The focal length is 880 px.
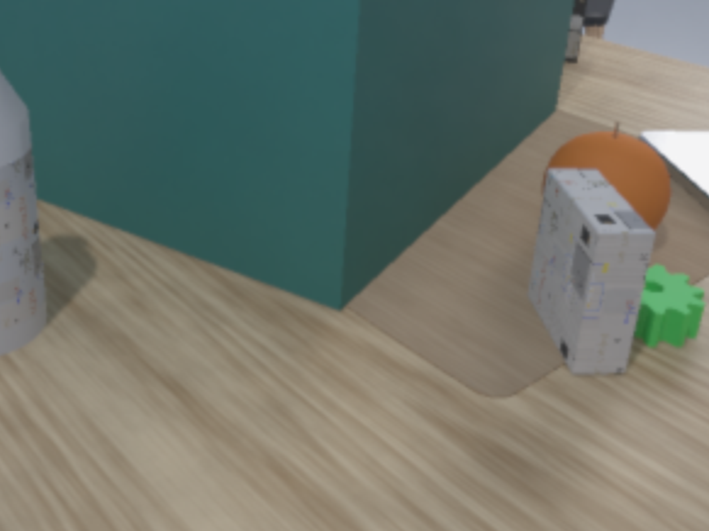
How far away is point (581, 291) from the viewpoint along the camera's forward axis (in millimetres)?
449

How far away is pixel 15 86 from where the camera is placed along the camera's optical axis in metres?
0.56

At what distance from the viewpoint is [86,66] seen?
0.52 meters

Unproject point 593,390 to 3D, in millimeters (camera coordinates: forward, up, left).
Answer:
(458, -60, -117)

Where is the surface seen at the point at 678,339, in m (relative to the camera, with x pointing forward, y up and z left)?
(0.491, -0.037, -0.170)

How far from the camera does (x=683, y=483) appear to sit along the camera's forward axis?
40.7cm

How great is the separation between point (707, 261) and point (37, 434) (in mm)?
413

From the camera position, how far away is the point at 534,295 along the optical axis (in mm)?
515

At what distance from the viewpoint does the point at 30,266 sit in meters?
0.44

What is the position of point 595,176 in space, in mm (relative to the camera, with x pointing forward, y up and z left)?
(481, 48, -128)

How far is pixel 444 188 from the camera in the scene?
597mm

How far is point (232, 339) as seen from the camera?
47.1cm

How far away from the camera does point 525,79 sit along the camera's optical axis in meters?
0.69
